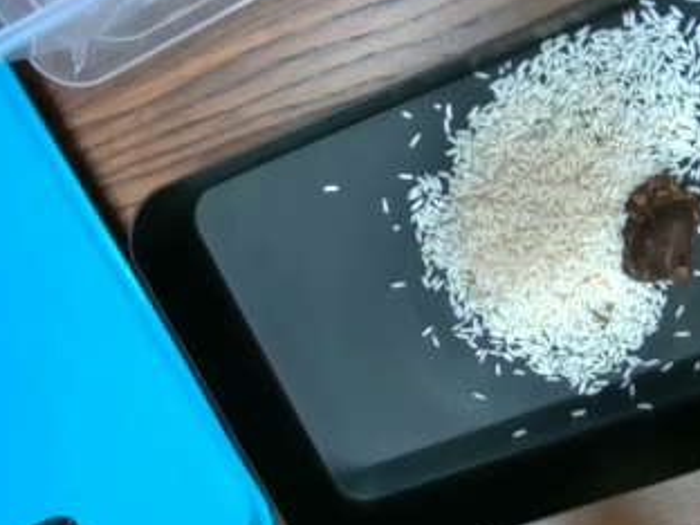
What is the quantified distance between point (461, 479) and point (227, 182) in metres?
0.173

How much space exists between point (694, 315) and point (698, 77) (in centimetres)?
9.9

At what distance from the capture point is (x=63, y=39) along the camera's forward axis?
296 mm

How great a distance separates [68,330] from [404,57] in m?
0.195

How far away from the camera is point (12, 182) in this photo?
1.079 ft

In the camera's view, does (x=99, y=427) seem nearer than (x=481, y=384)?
No

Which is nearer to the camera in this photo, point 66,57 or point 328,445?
point 66,57

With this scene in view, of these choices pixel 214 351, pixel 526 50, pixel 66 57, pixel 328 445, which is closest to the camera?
pixel 526 50

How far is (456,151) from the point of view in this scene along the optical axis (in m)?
0.294

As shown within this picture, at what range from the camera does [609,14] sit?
0.269m

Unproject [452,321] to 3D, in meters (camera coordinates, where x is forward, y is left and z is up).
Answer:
(0.316, -0.045, -0.026)

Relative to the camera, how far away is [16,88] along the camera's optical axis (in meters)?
0.308

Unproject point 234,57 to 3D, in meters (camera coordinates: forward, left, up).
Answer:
(0.300, 0.045, 0.081)

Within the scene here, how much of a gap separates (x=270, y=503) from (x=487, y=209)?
0.158m

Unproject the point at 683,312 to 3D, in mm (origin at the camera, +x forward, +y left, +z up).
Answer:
(298, -144, -22)

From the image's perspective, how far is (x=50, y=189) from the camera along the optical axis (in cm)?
32.7

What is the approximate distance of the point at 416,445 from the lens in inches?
13.38

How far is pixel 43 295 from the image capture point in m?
0.343

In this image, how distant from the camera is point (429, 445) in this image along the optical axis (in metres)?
0.339

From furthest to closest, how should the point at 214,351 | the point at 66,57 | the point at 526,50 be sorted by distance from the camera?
the point at 214,351, the point at 66,57, the point at 526,50

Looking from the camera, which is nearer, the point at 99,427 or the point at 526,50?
the point at 526,50

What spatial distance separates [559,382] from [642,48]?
145 millimetres

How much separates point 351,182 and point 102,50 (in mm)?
108
